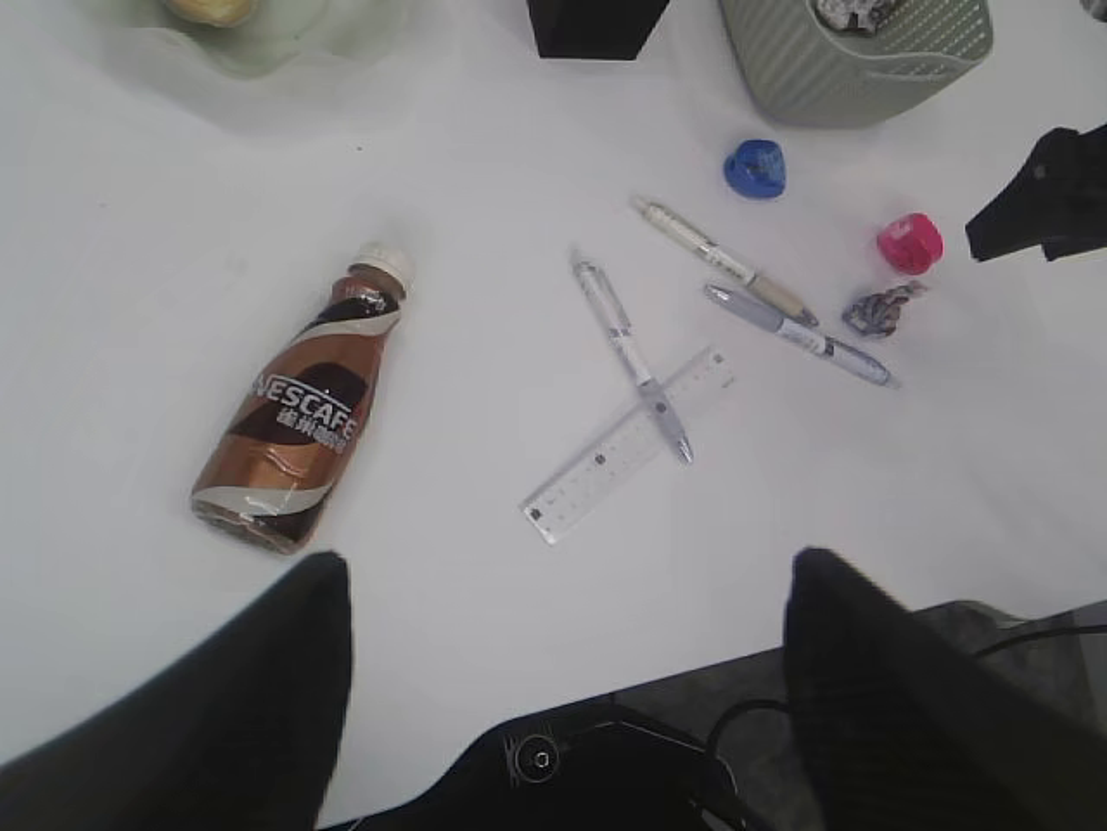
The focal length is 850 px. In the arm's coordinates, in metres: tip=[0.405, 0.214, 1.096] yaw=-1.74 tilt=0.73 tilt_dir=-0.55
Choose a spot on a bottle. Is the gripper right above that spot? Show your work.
Bottle: at (267, 483)
Going straight down, the gripper lands at: (350, 636)
Offset right in the image: about -0.046 m
Offset up in the image: about 0.064 m
Image right, in the arm's axes = (cos(yaw), sin(yaw)) = (cos(-1.74), sin(-1.74)) = (-0.168, -0.986)
Image up, in the arm's axes = (-sin(yaw), cos(yaw)) = (0.986, -0.168)
Move = offset right * image right + offset up * image up = -0.046 * (-0.168, -0.986) + 0.064 * (0.986, -0.168) = (0.071, 0.035) m
Target = tip + move = (0.405, 0.214) + (0.071, 0.035) = (0.476, 0.249) m
Distance to move = sqrt(0.071^2 + 0.035^2) = 0.079 m
Lined up (within 0.02 m)? 0.079 >= 0.02, so no
